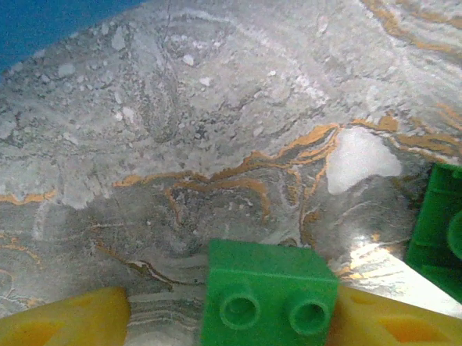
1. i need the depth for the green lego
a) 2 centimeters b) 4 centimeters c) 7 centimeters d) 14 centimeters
c) 7 centimeters
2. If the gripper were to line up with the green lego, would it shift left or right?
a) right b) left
a) right
